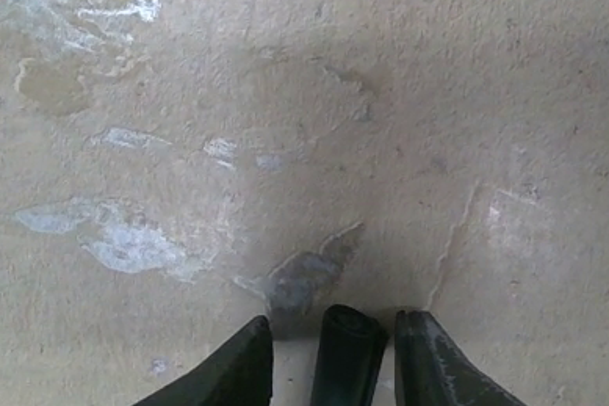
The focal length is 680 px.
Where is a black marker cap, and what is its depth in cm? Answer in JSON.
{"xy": [340, 384], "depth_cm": 15.0}
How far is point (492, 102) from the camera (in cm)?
13.0
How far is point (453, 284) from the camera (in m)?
0.15
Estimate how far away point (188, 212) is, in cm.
14.0
